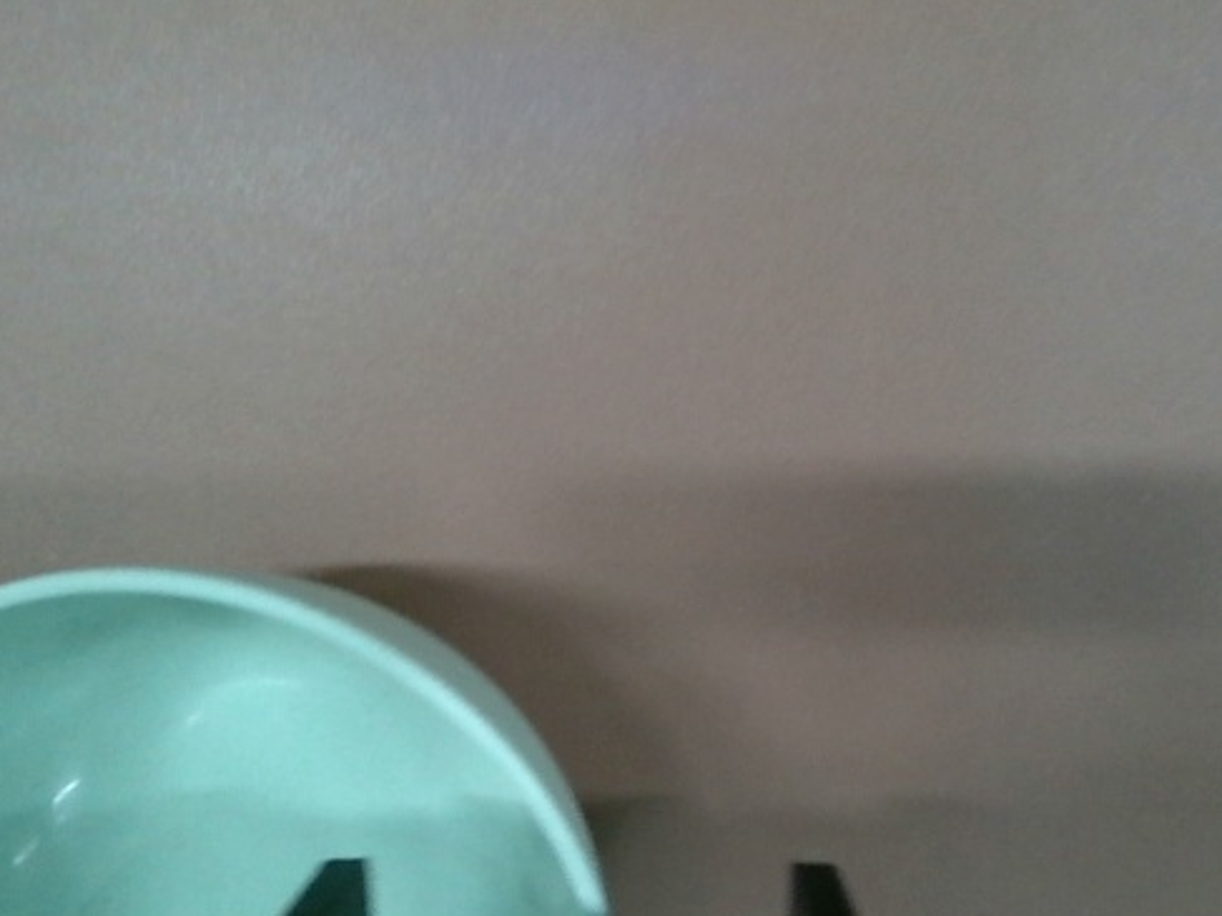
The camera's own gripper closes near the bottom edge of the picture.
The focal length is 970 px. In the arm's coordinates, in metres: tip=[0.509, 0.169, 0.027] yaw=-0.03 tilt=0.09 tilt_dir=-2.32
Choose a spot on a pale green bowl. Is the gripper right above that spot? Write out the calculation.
Pale green bowl: at (106, 766)
Where the gripper would land: (587, 904)
Error right in the picture ≈ -0.095 m
Error up in the picture ≈ 0.015 m
Picture right, in the arm's axes = (cos(yaw), sin(yaw)) = (cos(-0.03), sin(-0.03)) = (1.000, -0.030)
Picture up, in the arm's axes = (-sin(yaw), cos(yaw)) = (0.030, 1.000)
Move = error right × picture right + error up × picture up = -0.095 × (1.000, -0.030) + 0.015 × (0.030, 1.000) = (-0.095, 0.018) m
Target = tip + move = (0.509, 0.169) + (-0.095, 0.018) = (0.414, 0.187) m
Distance to move = √((-0.095)² + 0.018²) = 0.097 m
Lined up (within 0.02 m)? 0.097 ≥ 0.02, so no
